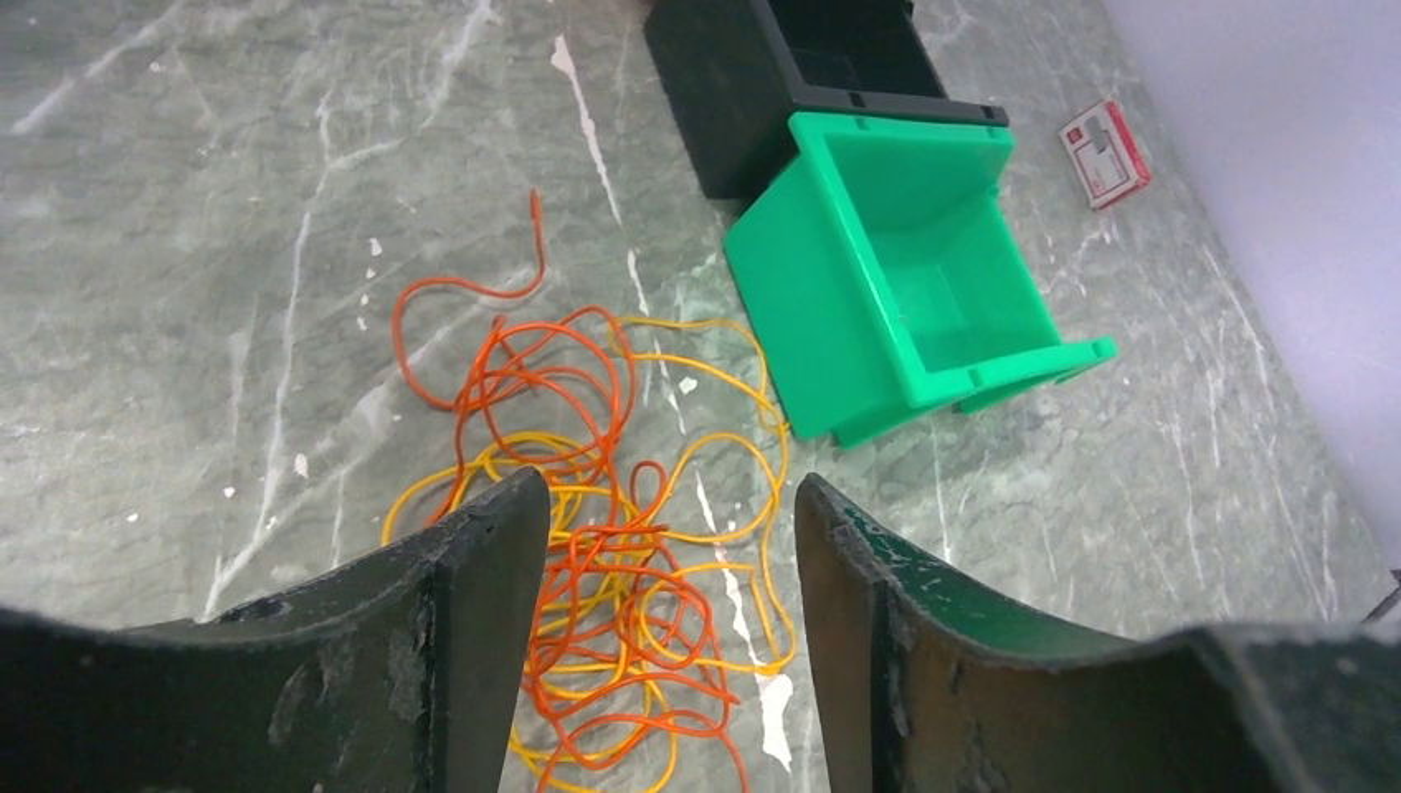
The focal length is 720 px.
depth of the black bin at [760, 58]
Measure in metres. Roughly 0.278 m from the viewpoint.
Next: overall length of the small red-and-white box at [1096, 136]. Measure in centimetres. Roughly 6.9 cm at its longest.
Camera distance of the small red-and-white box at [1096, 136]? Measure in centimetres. 52.0 cm.
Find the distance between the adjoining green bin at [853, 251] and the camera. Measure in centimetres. Somewhere near 25.5 cm.
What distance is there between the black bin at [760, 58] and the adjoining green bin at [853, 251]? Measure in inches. roughly 3.5 in
